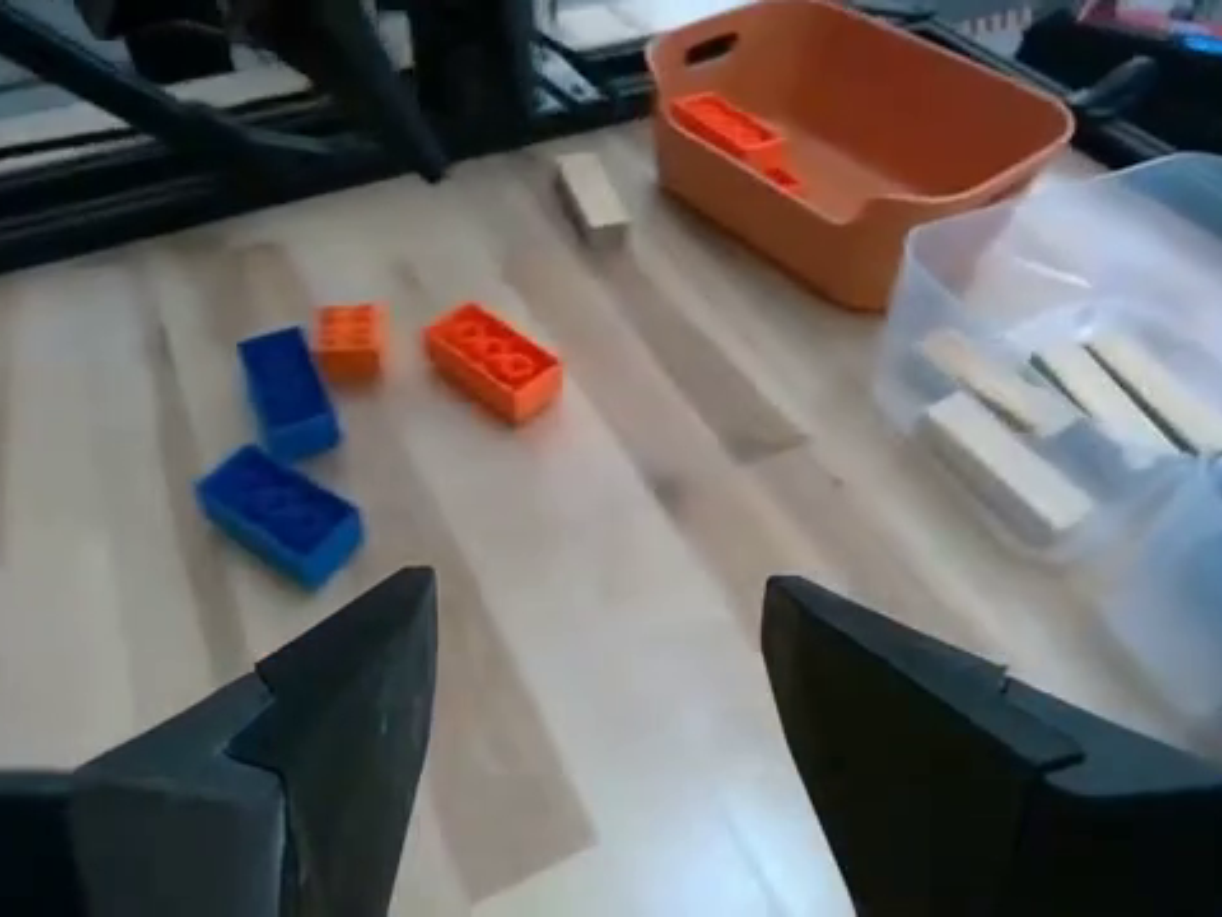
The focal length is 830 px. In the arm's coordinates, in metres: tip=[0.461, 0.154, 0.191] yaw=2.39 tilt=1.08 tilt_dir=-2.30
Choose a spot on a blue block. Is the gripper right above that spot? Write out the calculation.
Blue block: at (294, 523)
Going straight down, the gripper lands: below the picture
Offset right in the picture ≈ -0.113 m
Offset up in the picture ≈ 0.142 m
Picture right, in the arm's axes = (cos(yaw), sin(yaw)) = (cos(2.39), sin(2.39)) = (-0.731, 0.683)
Picture up, in the arm's axes = (-sin(yaw), cos(yaw)) = (-0.683, -0.731)
Move = offset right × picture right + offset up × picture up = -0.113 × (-0.731, 0.683) + 0.142 × (-0.683, -0.731) = (-0.014, -0.181) m
Target = tip + move = (0.461, 0.154) + (-0.014, -0.181) = (0.447, -0.027) m
Distance to move = √((-0.014)² + (-0.181)²) = 0.182 m
Lined up (within 0.02 m)? 0.182 ≥ 0.02, so no
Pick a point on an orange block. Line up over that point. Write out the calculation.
Orange block: at (484, 355)
Going straight down, the gripper lands: below the picture
Offset right in the picture ≈ -0.040 m
Offset up in the picture ≈ 0.238 m
Picture right, in the arm's axes = (cos(yaw), sin(yaw)) = (cos(2.39), sin(2.39)) = (-0.731, 0.683)
Picture up, in the arm's axes = (-sin(yaw), cos(yaw)) = (-0.683, -0.731)
Move = offset right × picture right + offset up × picture up = -0.040 × (-0.731, 0.683) + 0.238 × (-0.683, -0.731) = (-0.133, -0.201) m
Target = tip + move = (0.461, 0.154) + (-0.133, -0.201) = (0.328, -0.047) m
Distance to move = √((-0.133)² + (-0.201)²) = 0.241 m
Lined up already (within 0.02 m)? 0.241 ≥ 0.02, so no
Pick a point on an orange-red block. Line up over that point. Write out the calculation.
Orange-red block: at (739, 136)
Going straight down, the gripper lands: below the picture
Offset right in the picture ≈ 0.101 m
Offset up in the picture ≈ 0.389 m
Picture right, in the arm's axes = (cos(yaw), sin(yaw)) = (cos(2.39), sin(2.39)) = (-0.731, 0.683)
Picture up, in the arm's axes = (-sin(yaw), cos(yaw)) = (-0.683, -0.731)
Move = offset right × picture right + offset up × picture up = 0.101 × (-0.731, 0.683) + 0.389 × (-0.683, -0.731) = (-0.340, -0.215) m
Target = tip + move = (0.461, 0.154) + (-0.340, -0.215) = (0.121, -0.061) m
Distance to move = √((-0.340)² + (-0.215)²) = 0.402 m
Lined up already (within 0.02 m)? 0.402 ≥ 0.02, so no
